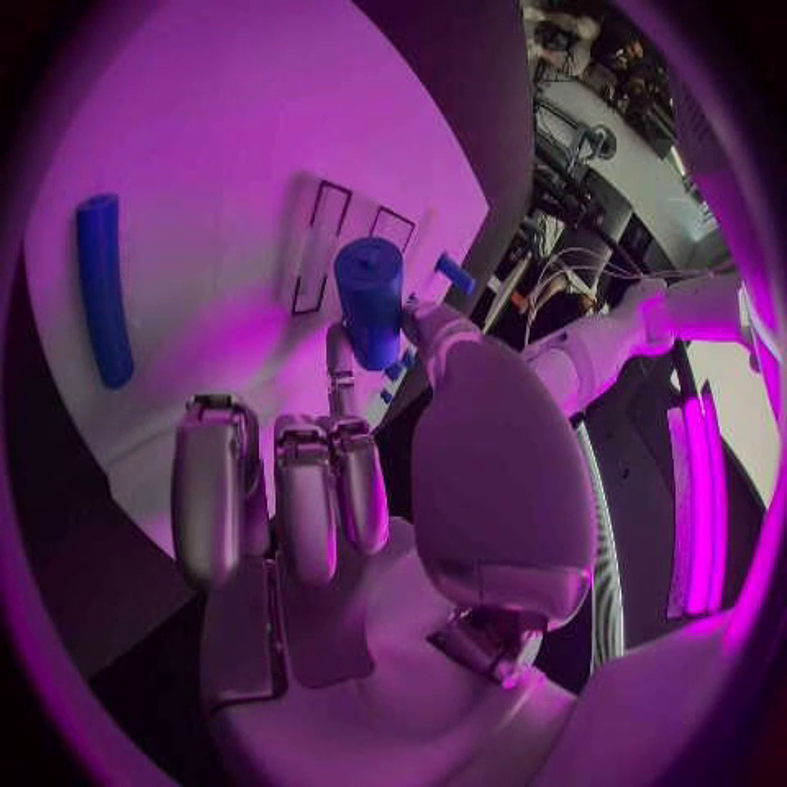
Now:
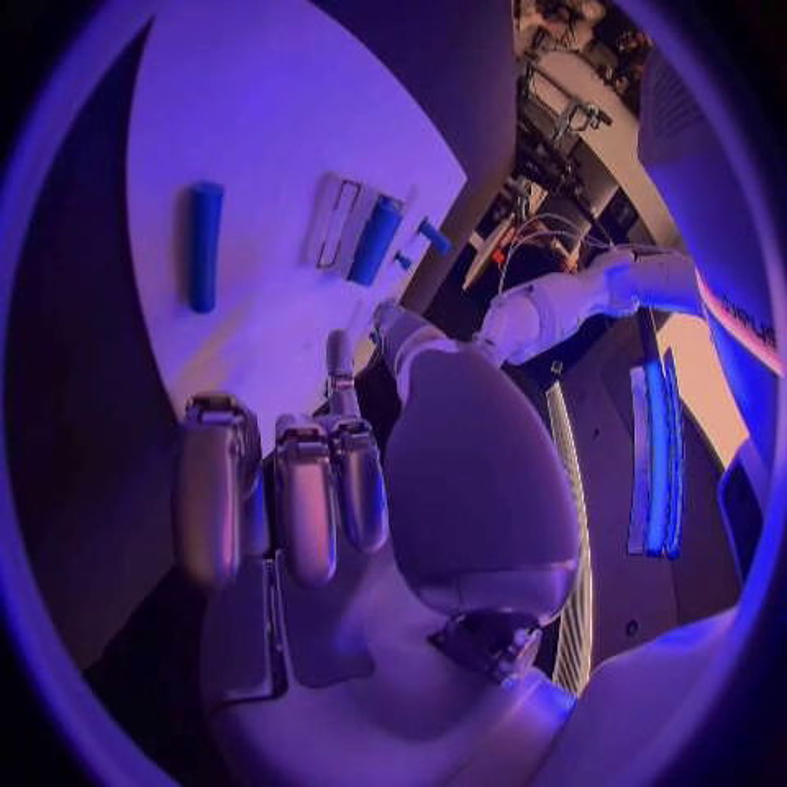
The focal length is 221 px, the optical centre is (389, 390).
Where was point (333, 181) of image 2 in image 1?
[308, 184]
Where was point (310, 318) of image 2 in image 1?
[298, 379]
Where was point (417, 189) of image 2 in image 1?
[433, 213]
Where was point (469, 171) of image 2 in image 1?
[491, 199]
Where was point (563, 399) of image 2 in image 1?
[589, 440]
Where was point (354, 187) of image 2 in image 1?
[342, 195]
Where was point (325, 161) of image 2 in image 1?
[293, 155]
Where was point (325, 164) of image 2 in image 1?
[294, 160]
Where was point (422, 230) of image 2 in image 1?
[440, 267]
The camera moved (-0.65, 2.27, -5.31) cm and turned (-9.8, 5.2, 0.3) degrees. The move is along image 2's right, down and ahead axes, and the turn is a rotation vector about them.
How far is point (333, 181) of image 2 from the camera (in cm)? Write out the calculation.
In image 1: (308, 184)
Lens distortion: too large to triangulate
Depth by eye ≈ 11.6 cm
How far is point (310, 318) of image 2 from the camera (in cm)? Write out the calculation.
In image 1: (298, 379)
Lens distortion: too large to triangulate
Depth by eye ≈ 20.3 cm
